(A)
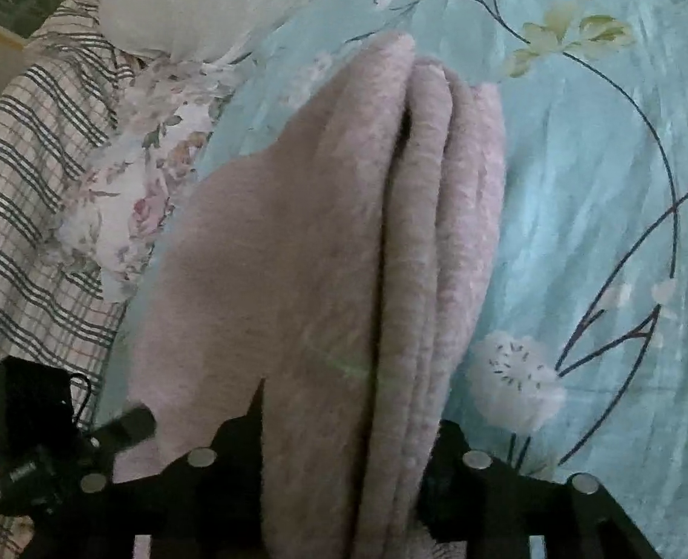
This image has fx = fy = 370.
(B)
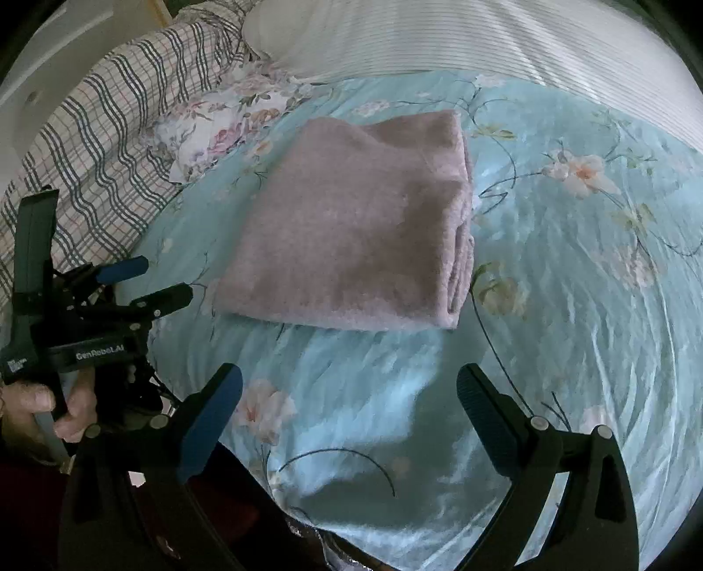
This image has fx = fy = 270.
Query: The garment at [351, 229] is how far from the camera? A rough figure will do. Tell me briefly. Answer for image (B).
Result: About 22 centimeters.
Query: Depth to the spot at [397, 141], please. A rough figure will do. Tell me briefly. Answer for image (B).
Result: Close to 28 centimeters.
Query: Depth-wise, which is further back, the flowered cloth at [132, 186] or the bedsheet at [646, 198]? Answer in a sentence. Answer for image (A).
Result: That would be the flowered cloth.
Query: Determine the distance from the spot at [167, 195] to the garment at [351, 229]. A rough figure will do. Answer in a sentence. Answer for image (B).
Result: They're about 56 centimeters apart.
